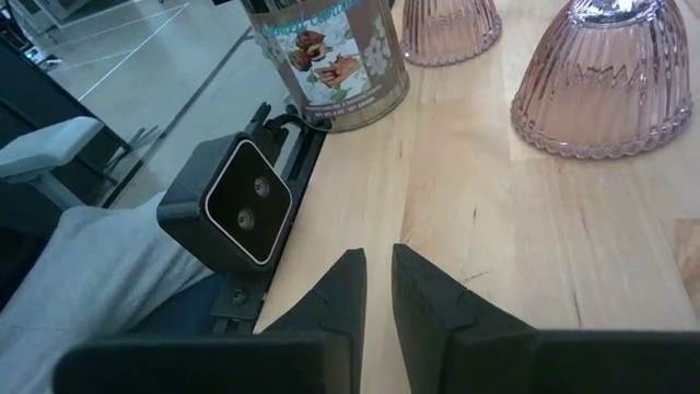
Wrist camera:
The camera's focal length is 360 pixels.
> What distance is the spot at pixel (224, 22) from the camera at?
Approximately 3.168 meters
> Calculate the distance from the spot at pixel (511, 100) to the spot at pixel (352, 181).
Approximately 0.097 meters
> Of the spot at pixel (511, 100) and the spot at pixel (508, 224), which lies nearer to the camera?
The spot at pixel (508, 224)
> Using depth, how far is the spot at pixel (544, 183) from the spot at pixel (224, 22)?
Approximately 3.597 meters
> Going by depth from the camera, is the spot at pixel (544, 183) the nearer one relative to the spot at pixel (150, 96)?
Yes
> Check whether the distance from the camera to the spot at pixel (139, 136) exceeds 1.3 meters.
Yes
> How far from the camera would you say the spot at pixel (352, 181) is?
Approximately 0.191 meters
